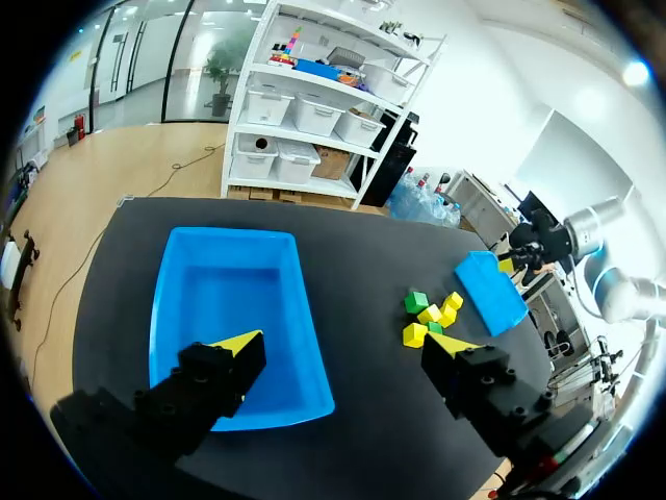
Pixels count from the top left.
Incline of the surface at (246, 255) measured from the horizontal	88°
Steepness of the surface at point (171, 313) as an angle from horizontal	85°
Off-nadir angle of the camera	48°
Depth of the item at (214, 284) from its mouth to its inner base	3 inches
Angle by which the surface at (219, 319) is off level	0°
